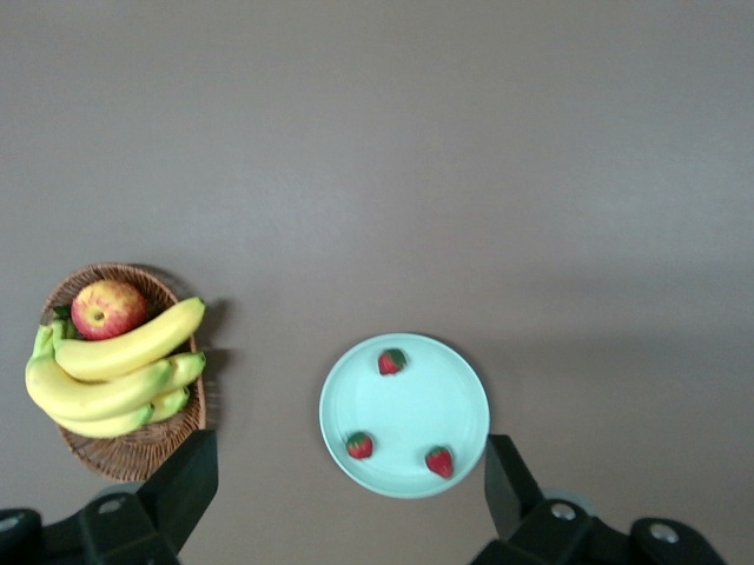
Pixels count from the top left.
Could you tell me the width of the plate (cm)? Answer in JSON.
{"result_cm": 20.0}
